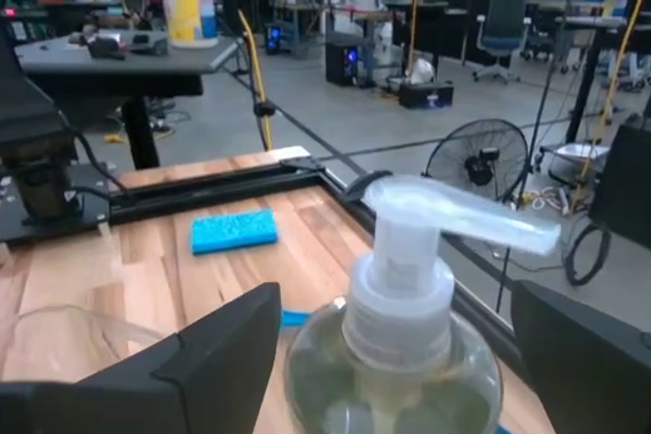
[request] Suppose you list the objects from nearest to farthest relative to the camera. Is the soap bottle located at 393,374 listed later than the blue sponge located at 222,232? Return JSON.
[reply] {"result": "no"}
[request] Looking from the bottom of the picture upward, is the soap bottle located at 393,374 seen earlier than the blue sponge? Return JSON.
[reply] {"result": "yes"}
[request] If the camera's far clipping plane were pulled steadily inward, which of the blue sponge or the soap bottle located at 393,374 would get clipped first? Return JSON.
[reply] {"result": "the blue sponge"}
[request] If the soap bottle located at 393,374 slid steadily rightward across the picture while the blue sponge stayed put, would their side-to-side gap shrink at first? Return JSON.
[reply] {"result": "no"}
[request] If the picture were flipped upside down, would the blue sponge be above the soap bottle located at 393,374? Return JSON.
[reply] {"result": "no"}
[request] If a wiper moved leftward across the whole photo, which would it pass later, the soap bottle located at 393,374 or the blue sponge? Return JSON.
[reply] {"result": "the blue sponge"}
